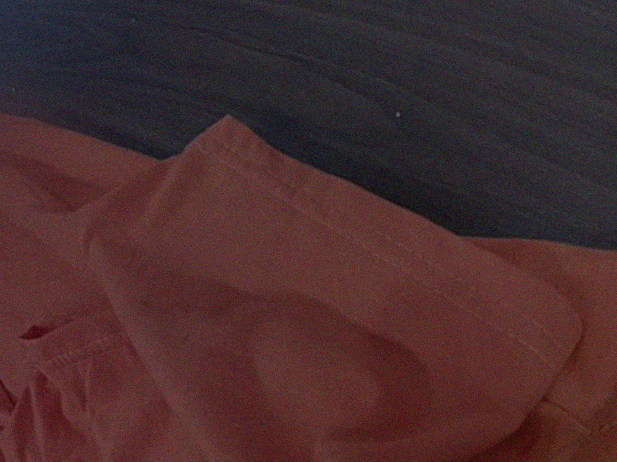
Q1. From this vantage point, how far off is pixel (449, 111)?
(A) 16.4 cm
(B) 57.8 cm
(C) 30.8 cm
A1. A

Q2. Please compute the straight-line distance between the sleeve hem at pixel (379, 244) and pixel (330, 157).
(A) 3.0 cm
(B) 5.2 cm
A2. B

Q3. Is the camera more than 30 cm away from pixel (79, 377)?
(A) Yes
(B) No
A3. B

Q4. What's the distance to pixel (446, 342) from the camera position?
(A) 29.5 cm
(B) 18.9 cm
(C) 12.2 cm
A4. C

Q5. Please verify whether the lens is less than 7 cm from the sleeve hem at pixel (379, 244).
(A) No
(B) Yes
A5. A

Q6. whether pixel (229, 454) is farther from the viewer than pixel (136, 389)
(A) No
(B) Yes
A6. A

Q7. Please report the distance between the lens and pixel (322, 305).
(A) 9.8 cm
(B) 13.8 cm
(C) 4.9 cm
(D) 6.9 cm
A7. B

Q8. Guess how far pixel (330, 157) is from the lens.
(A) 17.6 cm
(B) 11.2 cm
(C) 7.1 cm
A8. A

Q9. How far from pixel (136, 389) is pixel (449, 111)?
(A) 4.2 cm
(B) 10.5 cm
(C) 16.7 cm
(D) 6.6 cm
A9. C

